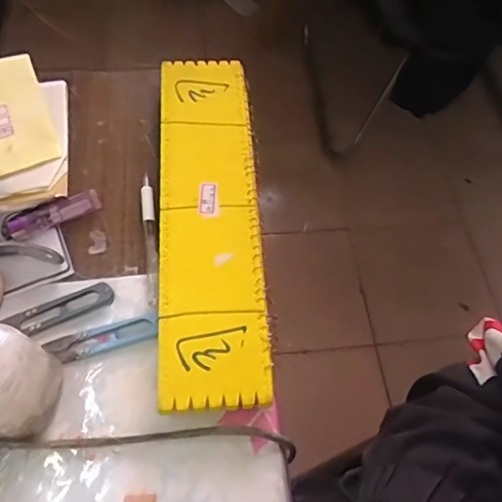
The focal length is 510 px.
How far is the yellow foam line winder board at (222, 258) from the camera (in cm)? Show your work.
Opposite edges: (215, 61), (215, 407)
Real span ≈ 29.7 cm
Span in pixels = 407 - 61 = 346 px
Distance from the camera = focal length · real span / span in pixels = 510 · 29.7 / 346 = 43.8 cm
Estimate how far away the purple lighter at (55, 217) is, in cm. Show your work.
Opposite edges: (1, 234), (97, 194)
Real span ≈ 9.0 cm
Span in pixels = √((97 - 1)² + (234 - 194)²) = 104 px
Distance from the camera = focal length · real span / span in pixels = 510 · 9.0 / 104 = 44.1 cm
